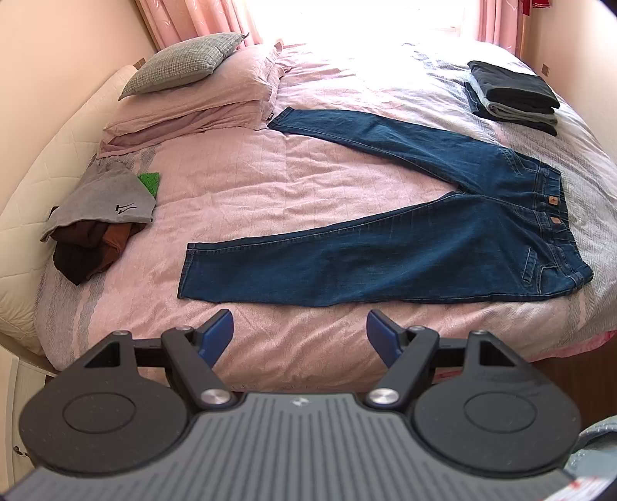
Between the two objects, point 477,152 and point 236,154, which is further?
point 236,154

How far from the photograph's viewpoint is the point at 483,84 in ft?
2.294

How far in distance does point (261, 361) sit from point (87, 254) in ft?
1.825

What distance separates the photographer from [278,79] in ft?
3.386

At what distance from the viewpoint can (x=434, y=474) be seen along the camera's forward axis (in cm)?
3.8

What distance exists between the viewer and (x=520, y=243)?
481mm

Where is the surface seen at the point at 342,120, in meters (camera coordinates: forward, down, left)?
(0.799, -0.397, -0.121)

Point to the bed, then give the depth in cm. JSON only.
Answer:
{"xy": [231, 185], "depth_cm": 75.0}

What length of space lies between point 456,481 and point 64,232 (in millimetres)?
922

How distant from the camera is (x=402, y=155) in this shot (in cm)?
67.1

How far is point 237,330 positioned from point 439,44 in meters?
1.520

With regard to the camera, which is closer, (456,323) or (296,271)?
(456,323)

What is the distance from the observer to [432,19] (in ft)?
4.523

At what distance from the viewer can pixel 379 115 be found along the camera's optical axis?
2.609 feet

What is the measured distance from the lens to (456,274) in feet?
1.573

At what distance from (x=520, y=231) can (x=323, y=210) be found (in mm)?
443

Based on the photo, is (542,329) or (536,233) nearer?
(542,329)

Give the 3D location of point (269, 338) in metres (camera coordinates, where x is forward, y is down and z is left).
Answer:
(0.503, 0.150, 0.056)
